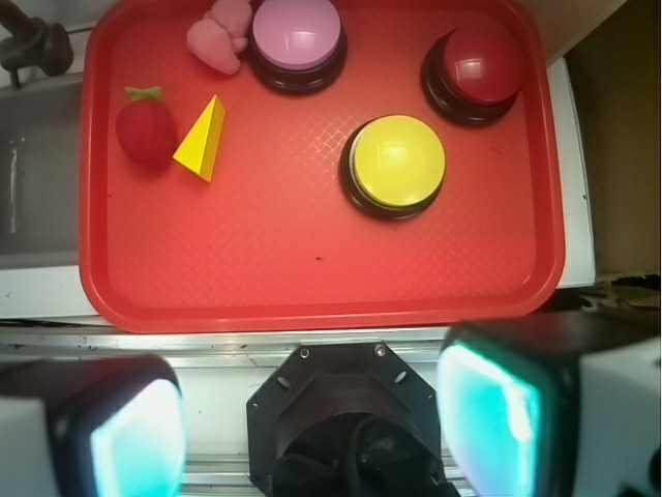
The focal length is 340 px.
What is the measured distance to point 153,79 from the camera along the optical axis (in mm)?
293

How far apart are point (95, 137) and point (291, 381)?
26.5cm

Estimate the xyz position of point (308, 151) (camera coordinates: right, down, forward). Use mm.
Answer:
(-5, -88, 294)

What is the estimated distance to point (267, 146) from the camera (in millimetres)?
293

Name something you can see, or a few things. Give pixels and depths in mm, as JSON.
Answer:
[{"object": "red plastic tray", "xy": [311, 281], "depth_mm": 291}, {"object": "glossy red dome button", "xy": [480, 63], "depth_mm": 268}, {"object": "yellow wedge block", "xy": [203, 140], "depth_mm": 261}]

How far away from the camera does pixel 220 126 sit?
28.8cm

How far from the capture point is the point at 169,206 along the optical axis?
0.290 m

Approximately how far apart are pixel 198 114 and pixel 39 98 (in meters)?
0.174

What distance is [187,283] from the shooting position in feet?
0.948

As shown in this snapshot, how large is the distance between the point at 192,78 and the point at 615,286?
16.75 inches

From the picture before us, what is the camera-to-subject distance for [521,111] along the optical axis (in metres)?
0.300

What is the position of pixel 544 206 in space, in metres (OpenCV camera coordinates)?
(0.203, -0.041, 0.290)

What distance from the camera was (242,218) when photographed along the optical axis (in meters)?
0.291

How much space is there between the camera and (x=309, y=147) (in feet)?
0.964

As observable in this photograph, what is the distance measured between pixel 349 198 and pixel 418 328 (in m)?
0.125
